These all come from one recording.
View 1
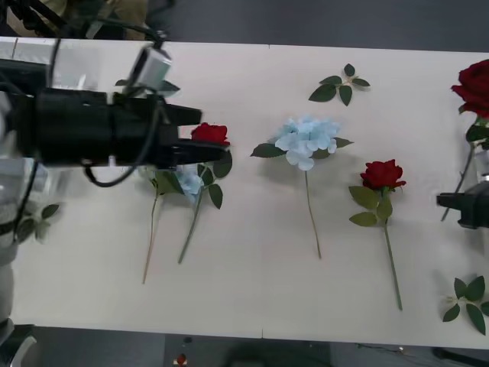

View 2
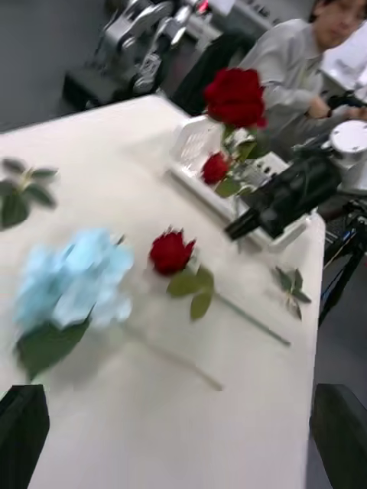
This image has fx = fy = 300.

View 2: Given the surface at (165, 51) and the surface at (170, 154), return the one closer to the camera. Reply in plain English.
Of the surface at (165, 51) and the surface at (170, 154), nearest the camera position is the surface at (170, 154).
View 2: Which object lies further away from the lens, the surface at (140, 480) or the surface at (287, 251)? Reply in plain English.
Of the surface at (140, 480) and the surface at (287, 251), the one farther from the camera is the surface at (287, 251).
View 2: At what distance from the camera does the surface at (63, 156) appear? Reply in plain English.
The camera is separated from the surface at (63, 156) by 0.601 meters.
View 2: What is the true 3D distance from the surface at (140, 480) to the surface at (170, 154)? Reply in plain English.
The real-world distance between the surface at (140, 480) and the surface at (170, 154) is approximately 0.610 meters.
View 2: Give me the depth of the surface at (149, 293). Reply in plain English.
Judging by eye, the surface at (149, 293) is 0.483 meters from the camera.
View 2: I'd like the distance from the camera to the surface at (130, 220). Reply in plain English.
Judging by eye, the surface at (130, 220) is 0.572 meters from the camera.
